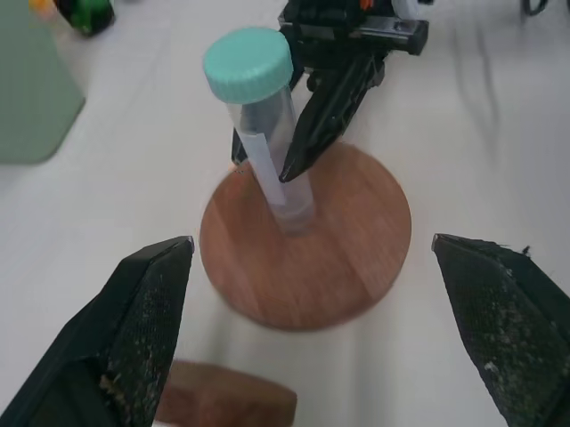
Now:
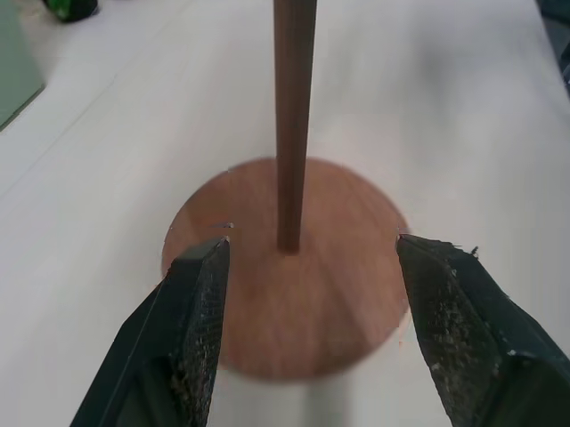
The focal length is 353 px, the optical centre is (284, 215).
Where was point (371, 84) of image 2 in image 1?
hidden
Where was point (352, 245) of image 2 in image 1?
[355, 213]
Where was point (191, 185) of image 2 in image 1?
[217, 175]
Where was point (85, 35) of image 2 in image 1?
[109, 45]
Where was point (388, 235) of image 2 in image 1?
[384, 200]
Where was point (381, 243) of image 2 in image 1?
[381, 208]
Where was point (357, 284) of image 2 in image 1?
[360, 246]
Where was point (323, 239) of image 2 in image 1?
[330, 211]
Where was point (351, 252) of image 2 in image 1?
[354, 219]
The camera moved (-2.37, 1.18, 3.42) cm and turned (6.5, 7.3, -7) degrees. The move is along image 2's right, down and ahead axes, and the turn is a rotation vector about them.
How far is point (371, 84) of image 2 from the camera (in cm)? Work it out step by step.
In image 1: hidden, so can't triangulate
Depth by eye ≈ 31.6 cm
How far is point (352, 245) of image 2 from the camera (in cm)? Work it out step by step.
In image 1: (355, 213)
Lens distortion: small
Without the rotation = (355, 213) rotated by (-6.5, -7.3, 7) degrees = (307, 259)
Parallax in x = 307 - 352 = -45 px
Pixels from centre = 307 - 284 = 23 px
Depth = (focal length · move right - pixels from centre · move ahead) / parallax = (353 · (-2.37) - 23 · 3.42) / (-45) = (-836.61 - 78.66) / (-45) = -915.27 / (-45) = 20.3 cm
